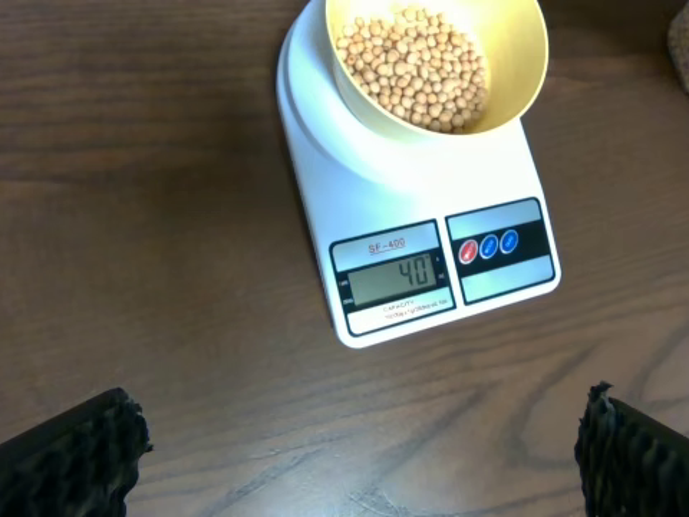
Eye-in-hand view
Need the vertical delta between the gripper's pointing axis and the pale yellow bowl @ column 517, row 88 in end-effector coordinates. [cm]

The gripper's vertical error to the pale yellow bowl @ column 517, row 88, expressed in its own frame, is 4.4 cm up.

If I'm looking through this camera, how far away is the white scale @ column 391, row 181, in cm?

The depth at the white scale @ column 391, row 181 is 26.9 cm.

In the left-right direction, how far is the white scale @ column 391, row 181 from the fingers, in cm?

Lining my fingers up with the white scale @ column 391, row 181 takes a sideways move of 1.5 cm right.

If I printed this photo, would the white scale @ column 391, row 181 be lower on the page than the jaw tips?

No.

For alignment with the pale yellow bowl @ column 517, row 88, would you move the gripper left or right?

To reach the pale yellow bowl @ column 517, row 88, the hand has to go right.

